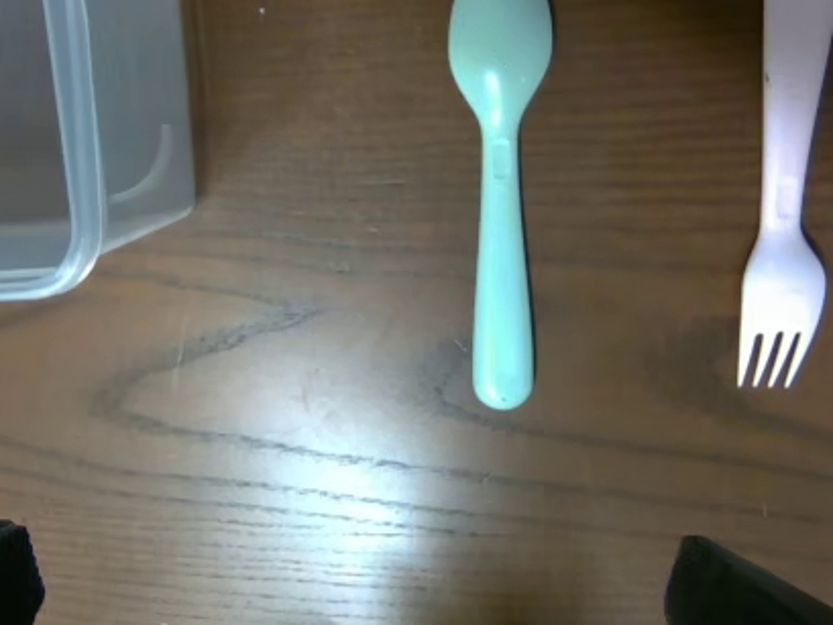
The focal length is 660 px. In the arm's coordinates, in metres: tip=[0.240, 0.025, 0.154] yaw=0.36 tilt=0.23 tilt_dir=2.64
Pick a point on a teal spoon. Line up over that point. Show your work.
Teal spoon: at (500, 31)
Where the gripper would land: (410, 324)
Error right in the picture: about 0.027 m
Error up in the picture: about 0.102 m
Picture right, in the arm's axes = (cos(yaw), sin(yaw)) = (cos(0.36), sin(0.36)) = (0.936, 0.352)
Picture up, in the arm's axes = (-sin(yaw), cos(yaw)) = (-0.352, 0.936)
Move = error right * picture right + error up * picture up = 0.027 * (0.936, 0.352) + 0.102 * (-0.352, 0.936) = (-0.011, 0.105) m
Goal = tip + move = (0.240, 0.025) + (-0.011, 0.105) = (0.229, 0.130) m
Length of the move = sqrt((-0.011)^2 + 0.105^2) = 0.106 m
Lined up to begin with (within 0.02 m)? 0.106 >= 0.02, so no
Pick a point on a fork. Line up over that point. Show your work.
Fork: at (785, 281)
Where the gripper would land: (410, 324)
Error right in the picture: about 0.126 m
Error up in the picture: about 0.023 m
Picture right, in the arm's axes = (cos(yaw), sin(yaw)) = (cos(0.36), sin(0.36)) = (0.936, 0.352)
Picture up, in the arm's axes = (-sin(yaw), cos(yaw)) = (-0.352, 0.936)
Move = error right * picture right + error up * picture up = 0.126 * (0.936, 0.352) + 0.023 * (-0.352, 0.936) = (0.110, 0.066) m
Goal = tip + move = (0.240, 0.025) + (0.110, 0.066) = (0.350, 0.091) m
Length of the move = sqrt(0.110^2 + 0.066^2) = 0.128 m
Lined up to begin with (within 0.02 m)? 0.128 >= 0.02, so no
